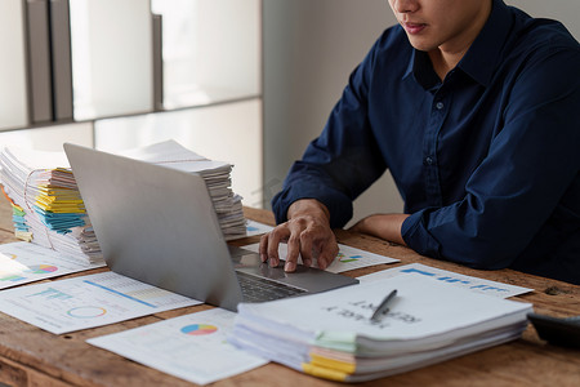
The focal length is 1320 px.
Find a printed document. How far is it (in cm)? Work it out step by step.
Position in the image: (449, 280)
Endpoints: (360, 276), (531, 290)
Size in the image = sqrt((531 - 360)^2 + (290 - 276)^2) = 172 px
Actual size ≈ 23.9 cm
Distance from the camera = focal length * actual size / size in the image = 1320 * 23.9 / 172 = 183.4 cm
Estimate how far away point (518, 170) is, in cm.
198.2
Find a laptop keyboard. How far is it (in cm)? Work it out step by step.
Position in the image: (264, 288)
Endpoints: (240, 284), (306, 292)
Size in the image = sqrt((306 - 240)^2 + (292 - 284)^2) = 66 px
Actual size ≈ 8.8 cm
Distance from the camera = focal length * actual size / size in the image = 1320 * 8.8 / 66 = 176.0 cm
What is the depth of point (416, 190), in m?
2.295
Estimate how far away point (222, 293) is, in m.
1.688
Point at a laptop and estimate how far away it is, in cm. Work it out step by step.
Position in the image: (178, 234)
Endpoints: (65, 148), (356, 283)
Size in the image = sqrt((356 - 65)^2 + (283 - 148)^2) = 321 px
Actual size ≈ 42.1 cm
Distance from the camera = focal length * actual size / size in the image = 1320 * 42.1 / 321 = 173.1 cm
